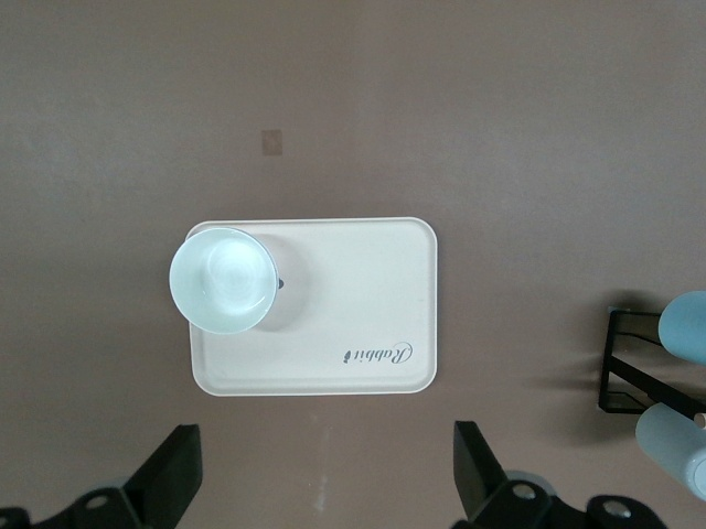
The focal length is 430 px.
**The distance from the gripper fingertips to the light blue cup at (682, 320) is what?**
about 0.421 metres

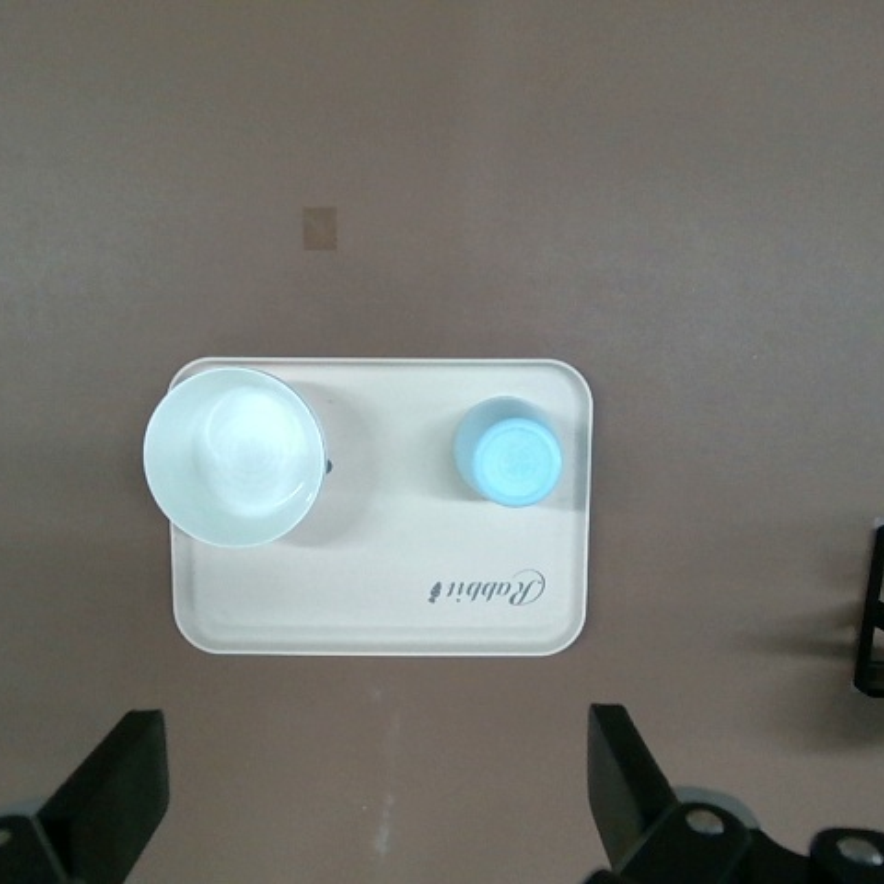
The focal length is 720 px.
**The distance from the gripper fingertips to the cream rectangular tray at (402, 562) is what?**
about 0.373 metres

